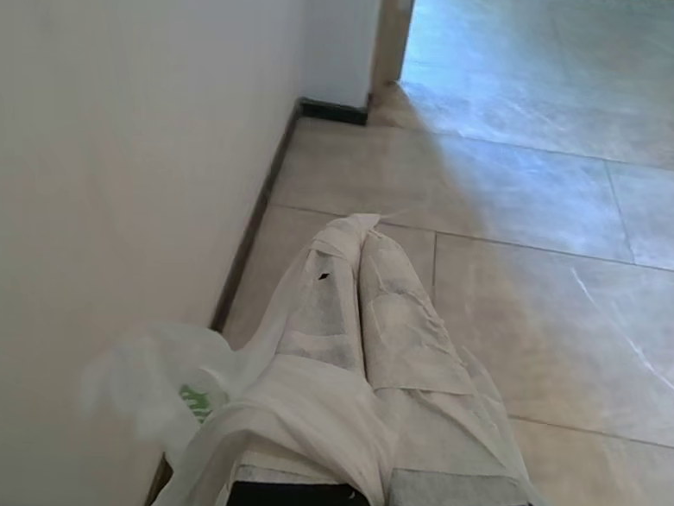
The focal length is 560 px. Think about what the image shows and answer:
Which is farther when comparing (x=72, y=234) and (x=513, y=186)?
(x=513, y=186)

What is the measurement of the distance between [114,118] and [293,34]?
2.725ft

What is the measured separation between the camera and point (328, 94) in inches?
55.89

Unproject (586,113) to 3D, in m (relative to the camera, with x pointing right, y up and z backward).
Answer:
(0.678, 0.380, -1.587)

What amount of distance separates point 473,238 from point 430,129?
1.310 feet

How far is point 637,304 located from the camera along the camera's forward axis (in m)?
1.10

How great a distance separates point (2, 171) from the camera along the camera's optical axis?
32.7 centimetres

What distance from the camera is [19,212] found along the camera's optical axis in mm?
351

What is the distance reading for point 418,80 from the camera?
5.371 feet

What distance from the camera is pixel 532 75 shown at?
67.69 inches

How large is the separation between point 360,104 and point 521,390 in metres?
0.82

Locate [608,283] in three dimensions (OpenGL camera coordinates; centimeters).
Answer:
(52.8, -6.1, -112.6)

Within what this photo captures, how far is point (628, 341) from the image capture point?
102.9 centimetres

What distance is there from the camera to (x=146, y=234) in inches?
22.49

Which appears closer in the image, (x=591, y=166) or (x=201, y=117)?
(x=201, y=117)

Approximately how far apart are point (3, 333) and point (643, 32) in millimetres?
2238

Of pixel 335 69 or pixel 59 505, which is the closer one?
pixel 59 505

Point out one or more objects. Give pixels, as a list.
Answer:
- trash bag [233,410]
